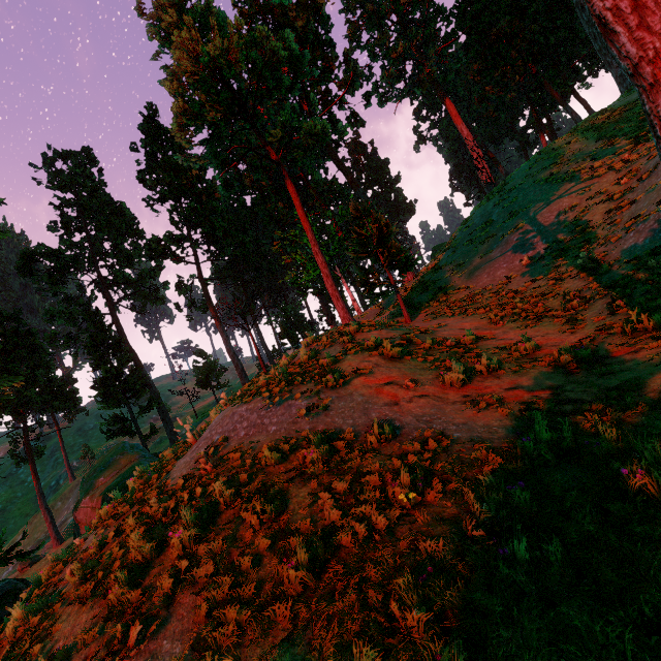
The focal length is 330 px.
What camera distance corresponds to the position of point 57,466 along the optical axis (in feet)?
190

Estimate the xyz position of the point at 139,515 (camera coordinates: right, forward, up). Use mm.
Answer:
(-3901, 6766, -3795)

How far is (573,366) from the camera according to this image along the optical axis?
6.87 metres

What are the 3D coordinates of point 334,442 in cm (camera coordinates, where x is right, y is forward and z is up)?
(6, 582, -197)

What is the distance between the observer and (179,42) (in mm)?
14375

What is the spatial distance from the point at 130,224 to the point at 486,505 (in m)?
43.6

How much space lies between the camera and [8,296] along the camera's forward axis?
244 ft

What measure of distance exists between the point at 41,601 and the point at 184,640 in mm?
4891

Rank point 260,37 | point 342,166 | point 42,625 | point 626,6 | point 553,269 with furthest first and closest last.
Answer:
1. point 342,166
2. point 260,37
3. point 553,269
4. point 42,625
5. point 626,6

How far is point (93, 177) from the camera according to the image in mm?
39188

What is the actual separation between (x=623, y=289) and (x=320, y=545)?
10.4m

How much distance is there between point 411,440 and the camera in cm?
550

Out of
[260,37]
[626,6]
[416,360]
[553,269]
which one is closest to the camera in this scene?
[626,6]

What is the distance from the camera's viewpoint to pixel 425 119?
59.1 metres

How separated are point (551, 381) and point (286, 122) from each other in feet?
58.0

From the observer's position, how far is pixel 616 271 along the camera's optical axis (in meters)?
10.2

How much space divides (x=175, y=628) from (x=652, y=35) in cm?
846

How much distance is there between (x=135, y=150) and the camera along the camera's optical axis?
33.8m

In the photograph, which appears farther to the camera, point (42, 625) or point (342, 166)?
point (342, 166)

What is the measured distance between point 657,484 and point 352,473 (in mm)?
3472

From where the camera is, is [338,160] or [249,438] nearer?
[249,438]

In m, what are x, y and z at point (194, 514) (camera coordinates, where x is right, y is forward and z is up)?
(-2.14, 5.20, -2.90)

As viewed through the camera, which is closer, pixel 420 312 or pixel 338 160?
pixel 420 312
